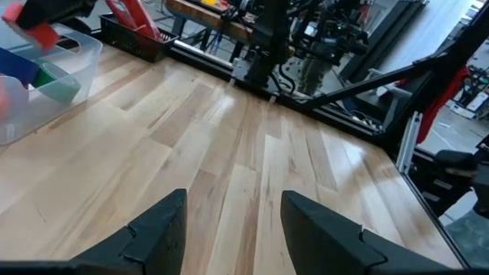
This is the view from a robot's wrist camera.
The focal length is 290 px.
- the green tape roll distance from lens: 0.35 metres
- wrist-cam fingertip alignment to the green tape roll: left: 0.19 metres and up: 0.01 metres
